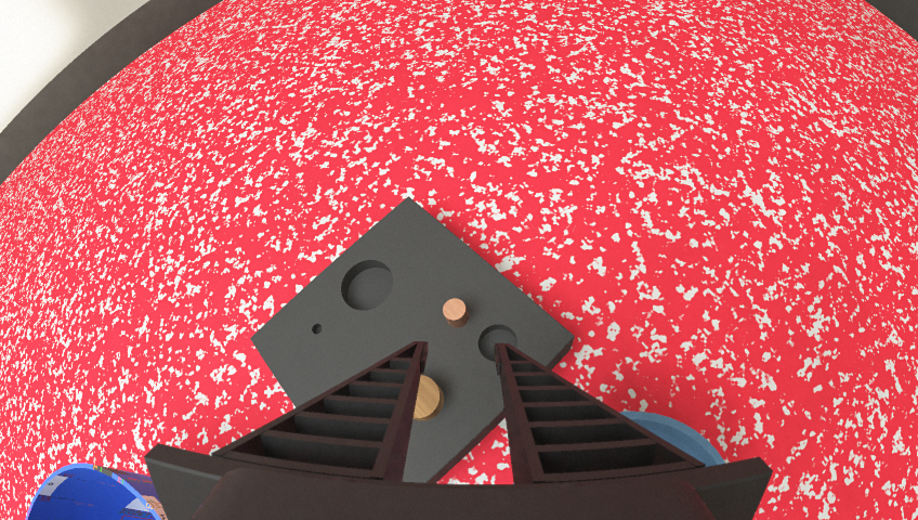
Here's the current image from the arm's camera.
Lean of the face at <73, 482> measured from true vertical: 1°
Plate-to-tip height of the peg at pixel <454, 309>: 0.012 m
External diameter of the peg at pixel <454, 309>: 0.011 m
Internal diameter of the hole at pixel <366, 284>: 0.031 m
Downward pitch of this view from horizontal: 61°
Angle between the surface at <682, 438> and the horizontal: 71°
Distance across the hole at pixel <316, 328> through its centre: 0.006 m
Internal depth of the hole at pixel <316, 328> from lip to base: 0.005 m
